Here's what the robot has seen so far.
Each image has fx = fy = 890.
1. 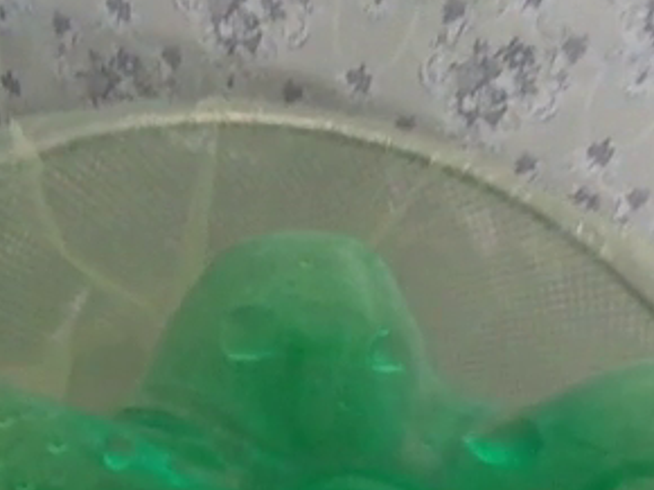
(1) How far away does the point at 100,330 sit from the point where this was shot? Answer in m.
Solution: 0.31
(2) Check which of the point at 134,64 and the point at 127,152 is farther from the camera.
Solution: point at 134,64
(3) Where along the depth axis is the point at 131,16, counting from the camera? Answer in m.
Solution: 0.42
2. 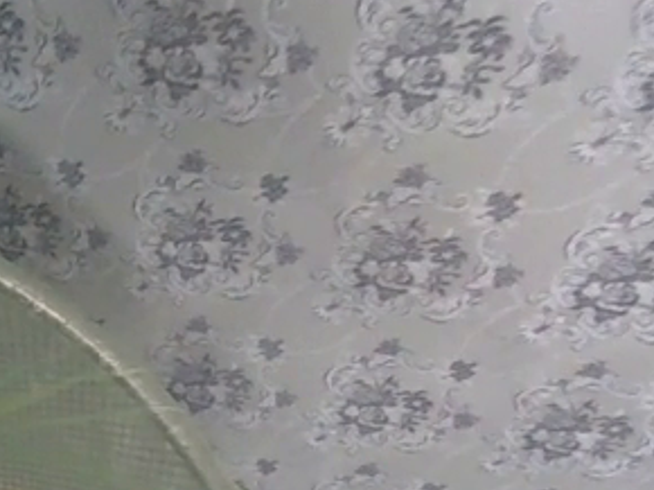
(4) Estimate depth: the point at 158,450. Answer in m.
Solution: 0.25
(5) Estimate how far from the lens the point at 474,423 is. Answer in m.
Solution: 0.40
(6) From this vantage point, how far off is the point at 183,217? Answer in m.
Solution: 0.37
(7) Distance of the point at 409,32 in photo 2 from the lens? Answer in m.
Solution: 0.30
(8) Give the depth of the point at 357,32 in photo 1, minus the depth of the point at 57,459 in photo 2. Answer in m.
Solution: 0.15
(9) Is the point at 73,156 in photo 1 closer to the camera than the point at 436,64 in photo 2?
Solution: yes
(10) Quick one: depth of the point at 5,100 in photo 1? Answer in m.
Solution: 0.48
